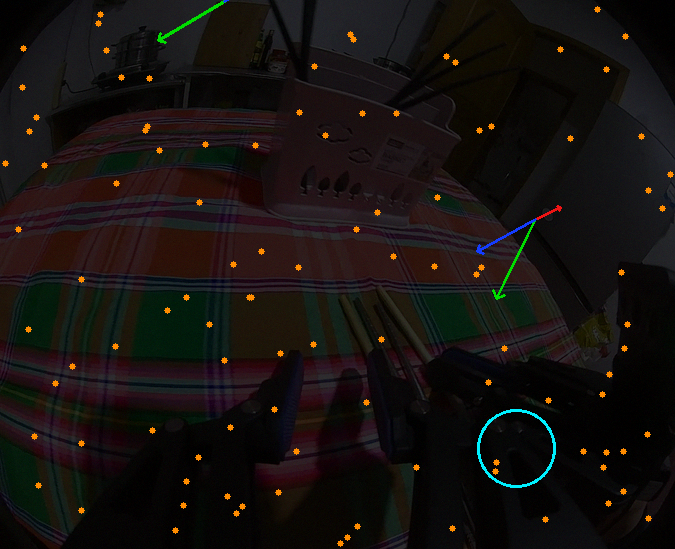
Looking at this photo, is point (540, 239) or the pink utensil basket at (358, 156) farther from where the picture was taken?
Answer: point (540, 239)
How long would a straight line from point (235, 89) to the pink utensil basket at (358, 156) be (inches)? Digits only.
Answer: 55.3
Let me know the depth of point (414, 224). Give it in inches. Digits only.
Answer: 10.2
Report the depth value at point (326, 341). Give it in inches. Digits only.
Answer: 5.7
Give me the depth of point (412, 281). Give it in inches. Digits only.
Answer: 7.9
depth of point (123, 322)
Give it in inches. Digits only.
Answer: 4.2
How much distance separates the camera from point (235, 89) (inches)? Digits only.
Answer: 40.1
